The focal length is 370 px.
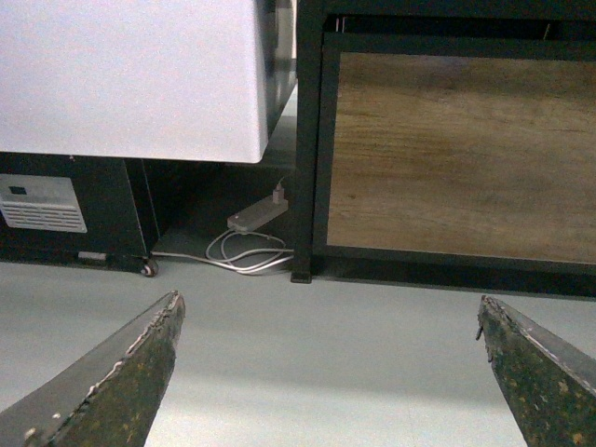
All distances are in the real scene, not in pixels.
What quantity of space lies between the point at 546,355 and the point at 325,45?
0.674 metres

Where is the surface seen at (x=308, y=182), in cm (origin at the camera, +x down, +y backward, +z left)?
(-9.6, -79.4, -2.3)

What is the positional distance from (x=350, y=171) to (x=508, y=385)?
0.712 m

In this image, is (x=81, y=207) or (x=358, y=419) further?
(x=81, y=207)

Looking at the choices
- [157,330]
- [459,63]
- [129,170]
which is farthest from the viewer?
[129,170]

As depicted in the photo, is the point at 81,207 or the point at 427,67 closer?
the point at 427,67

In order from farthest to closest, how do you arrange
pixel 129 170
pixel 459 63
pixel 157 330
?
pixel 129 170, pixel 459 63, pixel 157 330

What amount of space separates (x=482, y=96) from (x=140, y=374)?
2.474ft

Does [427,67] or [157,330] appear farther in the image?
[427,67]

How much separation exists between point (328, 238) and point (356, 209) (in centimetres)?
9.7

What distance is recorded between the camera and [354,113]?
716 mm

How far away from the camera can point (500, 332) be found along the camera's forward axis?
0.294ft

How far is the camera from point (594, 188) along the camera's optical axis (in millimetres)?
749

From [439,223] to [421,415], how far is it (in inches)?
15.60

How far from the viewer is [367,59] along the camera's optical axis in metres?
0.665

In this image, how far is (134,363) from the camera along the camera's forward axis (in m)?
0.075

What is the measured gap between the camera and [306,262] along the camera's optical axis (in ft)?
2.974

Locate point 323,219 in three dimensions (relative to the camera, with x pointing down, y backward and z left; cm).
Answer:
(-2.0, -83.9, -5.8)

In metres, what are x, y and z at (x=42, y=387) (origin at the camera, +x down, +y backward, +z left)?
(0.028, -0.064, 0.045)

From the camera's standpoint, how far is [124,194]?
0.871m

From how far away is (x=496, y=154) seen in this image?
72.9 centimetres

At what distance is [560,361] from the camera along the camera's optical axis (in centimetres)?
7.3

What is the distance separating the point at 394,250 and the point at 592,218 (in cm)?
41.9
